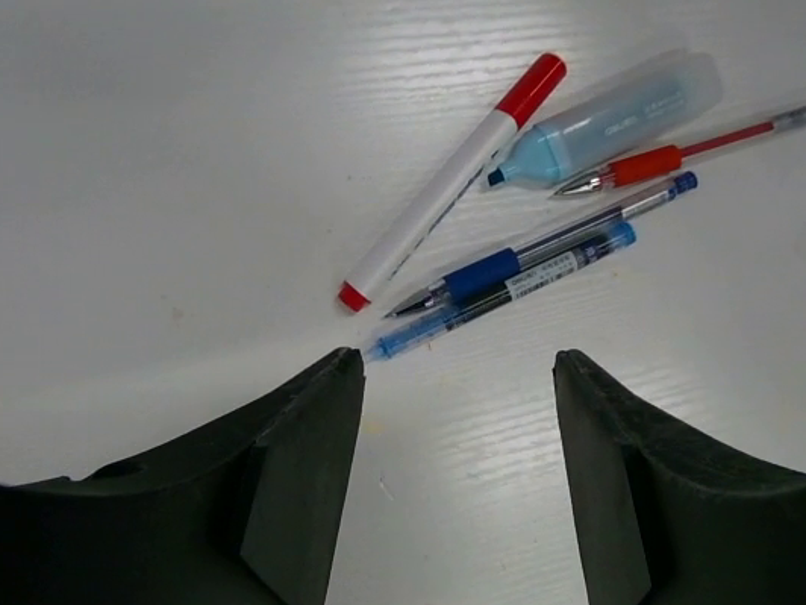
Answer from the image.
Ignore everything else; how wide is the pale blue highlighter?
Approx. 2.3 centimetres.
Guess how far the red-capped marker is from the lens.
Approx. 22.2 centimetres.
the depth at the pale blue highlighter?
Approx. 22.7 centimetres.
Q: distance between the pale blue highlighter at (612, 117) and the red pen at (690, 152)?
Approx. 4.0 centimetres.
